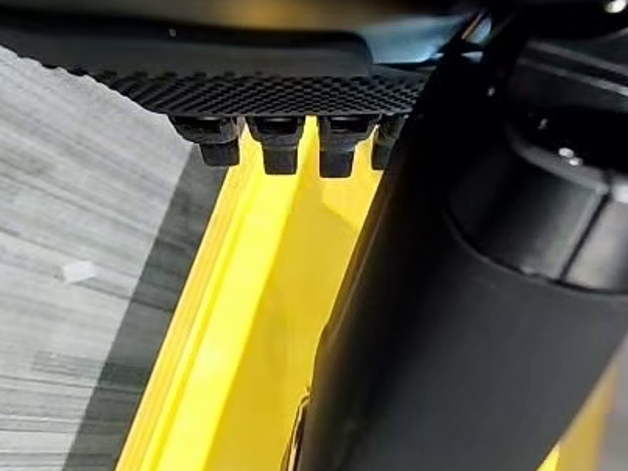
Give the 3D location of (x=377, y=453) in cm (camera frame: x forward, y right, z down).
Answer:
(8.1, 1.1, 3.6)

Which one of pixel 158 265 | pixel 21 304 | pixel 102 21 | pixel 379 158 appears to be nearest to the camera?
pixel 102 21

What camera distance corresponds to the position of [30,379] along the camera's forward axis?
63.2cm

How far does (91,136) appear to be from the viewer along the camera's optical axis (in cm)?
63.6

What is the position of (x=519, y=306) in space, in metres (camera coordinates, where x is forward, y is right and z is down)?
(0.061, 0.027, 0.009)

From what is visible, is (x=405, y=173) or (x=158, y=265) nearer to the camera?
(x=405, y=173)

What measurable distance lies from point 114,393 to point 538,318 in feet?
2.579

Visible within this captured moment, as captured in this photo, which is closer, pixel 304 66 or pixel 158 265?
pixel 304 66

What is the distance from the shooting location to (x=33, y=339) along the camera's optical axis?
2.054 feet

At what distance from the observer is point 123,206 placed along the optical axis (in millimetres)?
692

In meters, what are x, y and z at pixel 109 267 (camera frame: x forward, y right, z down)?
(0.690, -0.299, 0.045)

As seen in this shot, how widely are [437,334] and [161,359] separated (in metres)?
0.570

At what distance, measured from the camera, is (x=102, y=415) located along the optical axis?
0.724 meters

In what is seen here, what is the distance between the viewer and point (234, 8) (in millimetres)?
58

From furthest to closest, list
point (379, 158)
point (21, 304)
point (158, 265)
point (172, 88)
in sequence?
point (158, 265), point (21, 304), point (379, 158), point (172, 88)

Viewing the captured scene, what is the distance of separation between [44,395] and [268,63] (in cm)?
72.3

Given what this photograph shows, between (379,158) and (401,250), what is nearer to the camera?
(401,250)

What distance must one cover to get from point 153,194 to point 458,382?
717 millimetres

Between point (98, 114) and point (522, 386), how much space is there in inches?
26.96

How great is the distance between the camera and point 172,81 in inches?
3.07

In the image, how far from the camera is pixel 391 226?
69 mm

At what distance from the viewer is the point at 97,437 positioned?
2.379ft
